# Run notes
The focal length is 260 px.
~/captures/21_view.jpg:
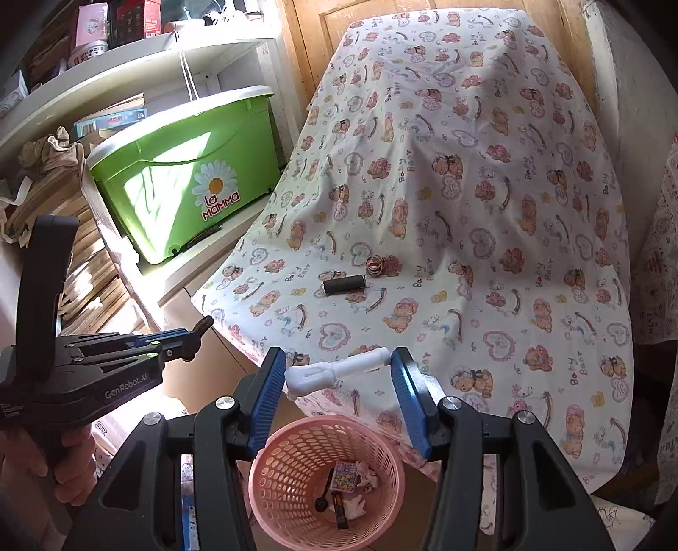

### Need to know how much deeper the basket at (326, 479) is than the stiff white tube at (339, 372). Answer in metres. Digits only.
0.352

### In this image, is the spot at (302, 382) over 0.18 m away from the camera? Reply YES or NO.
NO

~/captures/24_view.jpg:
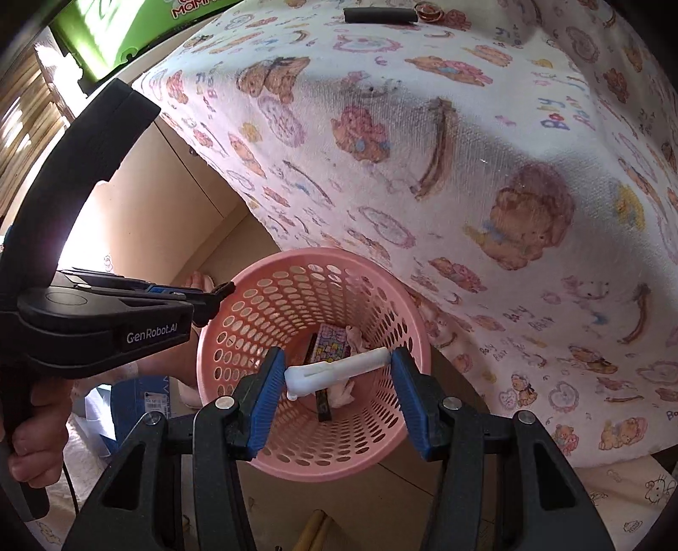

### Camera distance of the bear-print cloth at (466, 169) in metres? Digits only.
0.060

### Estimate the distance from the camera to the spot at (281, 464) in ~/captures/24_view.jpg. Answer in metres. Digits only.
0.210

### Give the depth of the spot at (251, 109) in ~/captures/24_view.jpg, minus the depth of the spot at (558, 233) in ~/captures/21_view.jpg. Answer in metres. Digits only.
-0.129

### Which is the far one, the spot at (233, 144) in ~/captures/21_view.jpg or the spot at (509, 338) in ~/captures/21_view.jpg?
spot at (233, 144) in ~/captures/21_view.jpg

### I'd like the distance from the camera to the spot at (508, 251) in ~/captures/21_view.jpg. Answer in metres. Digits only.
0.252

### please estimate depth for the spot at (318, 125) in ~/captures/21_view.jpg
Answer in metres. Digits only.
0.423

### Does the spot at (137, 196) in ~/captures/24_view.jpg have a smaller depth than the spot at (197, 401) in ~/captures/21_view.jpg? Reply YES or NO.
YES

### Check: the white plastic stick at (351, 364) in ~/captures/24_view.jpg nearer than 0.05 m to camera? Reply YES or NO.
NO

